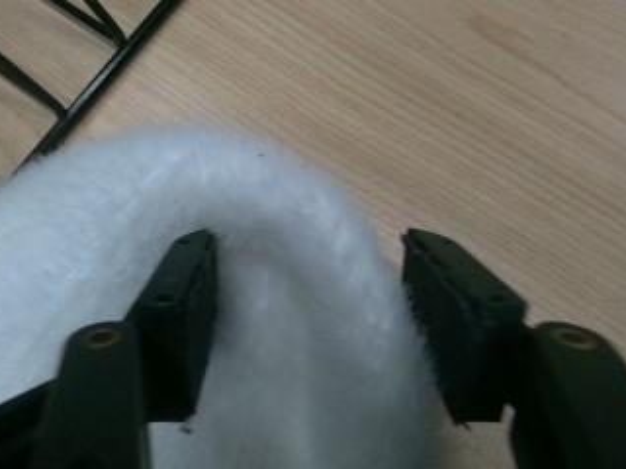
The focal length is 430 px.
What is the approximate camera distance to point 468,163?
0.13 m

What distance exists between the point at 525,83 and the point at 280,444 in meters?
0.13

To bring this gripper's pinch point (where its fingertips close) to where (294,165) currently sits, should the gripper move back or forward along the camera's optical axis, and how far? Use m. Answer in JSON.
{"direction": "forward", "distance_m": 0.018}

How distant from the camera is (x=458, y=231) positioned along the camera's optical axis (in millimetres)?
130

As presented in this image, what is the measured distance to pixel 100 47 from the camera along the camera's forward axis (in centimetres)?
13.8

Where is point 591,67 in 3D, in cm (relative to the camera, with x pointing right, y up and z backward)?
(8.7, 5.3, -14.1)

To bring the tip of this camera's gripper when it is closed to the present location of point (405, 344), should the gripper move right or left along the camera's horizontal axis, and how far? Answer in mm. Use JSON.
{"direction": "right", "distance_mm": 21}

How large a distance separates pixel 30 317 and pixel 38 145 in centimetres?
6.3

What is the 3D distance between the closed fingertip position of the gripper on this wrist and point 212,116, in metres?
0.06

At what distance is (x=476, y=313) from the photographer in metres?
0.07

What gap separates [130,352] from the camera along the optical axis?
0.06 meters

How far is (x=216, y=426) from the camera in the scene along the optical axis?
9.6cm

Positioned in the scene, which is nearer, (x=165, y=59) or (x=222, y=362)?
(x=222, y=362)

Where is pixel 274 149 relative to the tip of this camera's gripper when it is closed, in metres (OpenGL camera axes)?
(-0.011, 0.033, -0.020)

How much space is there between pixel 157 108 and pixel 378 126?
71 mm

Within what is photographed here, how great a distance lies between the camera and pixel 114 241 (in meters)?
0.10

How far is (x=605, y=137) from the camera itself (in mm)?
137

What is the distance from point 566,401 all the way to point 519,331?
0.049 feet

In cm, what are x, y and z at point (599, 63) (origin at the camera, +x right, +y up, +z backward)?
(9.0, 5.4, -14.1)

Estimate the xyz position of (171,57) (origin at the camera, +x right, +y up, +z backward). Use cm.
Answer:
(-4.8, 5.9, -13.8)

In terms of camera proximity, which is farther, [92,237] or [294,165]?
[294,165]

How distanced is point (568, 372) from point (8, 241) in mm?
134

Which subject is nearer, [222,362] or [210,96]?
[222,362]

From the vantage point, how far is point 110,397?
2.06 inches
